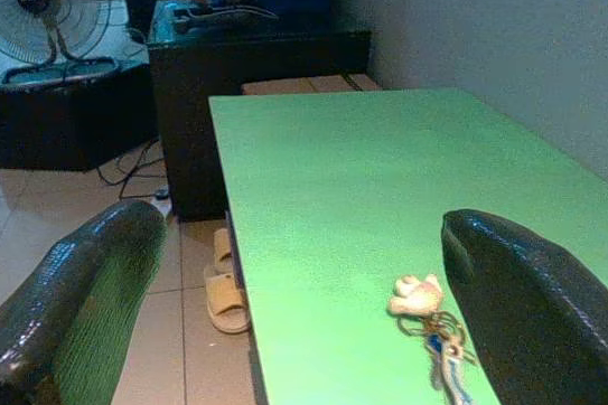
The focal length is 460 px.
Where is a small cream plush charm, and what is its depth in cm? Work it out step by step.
Pixel: (418, 299)
Edge pixels: (396, 295), (442, 295)
Apparent size = 442 - 396 = 46 px
Real size ≈ 3.6 cm
Depth = focal length · real size / apparent size = 460 · 3.6 / 46 = 36.0 cm
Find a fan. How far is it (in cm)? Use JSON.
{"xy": [47, 6], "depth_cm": 140.6}
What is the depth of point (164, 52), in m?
1.043
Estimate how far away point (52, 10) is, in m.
1.428
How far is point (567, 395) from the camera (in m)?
0.065
